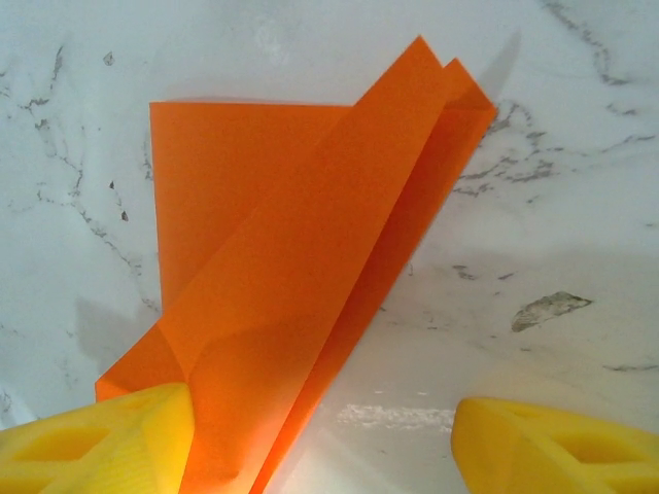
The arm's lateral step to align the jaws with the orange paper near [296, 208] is 0.8 centimetres left.
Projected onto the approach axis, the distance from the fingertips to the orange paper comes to 1.0 centimetres.
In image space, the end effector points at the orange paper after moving up.
